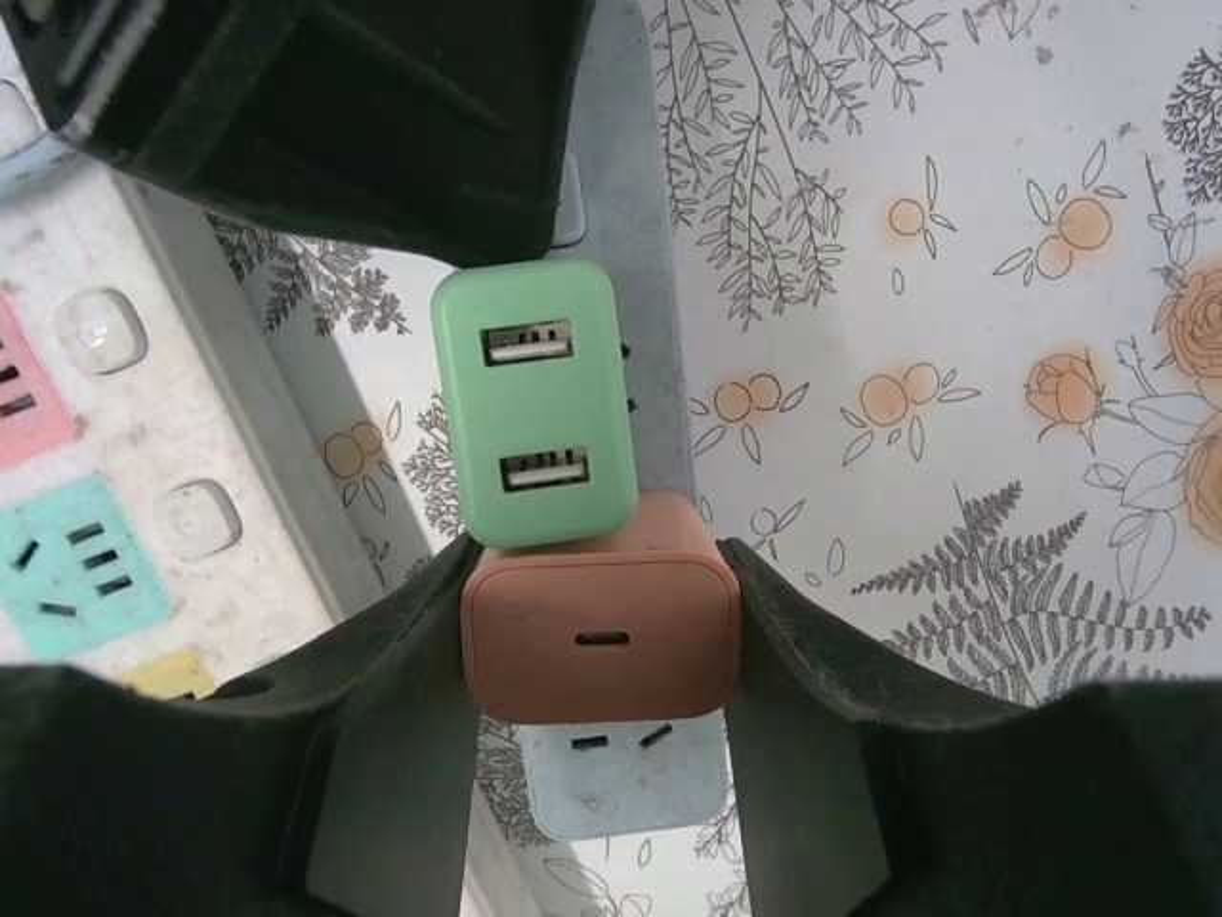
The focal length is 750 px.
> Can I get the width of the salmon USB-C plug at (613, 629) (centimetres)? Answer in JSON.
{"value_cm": 2.8}
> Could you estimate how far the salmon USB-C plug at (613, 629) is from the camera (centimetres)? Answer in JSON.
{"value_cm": 11.1}
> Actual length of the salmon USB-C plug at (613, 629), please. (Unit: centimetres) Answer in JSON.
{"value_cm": 4.1}
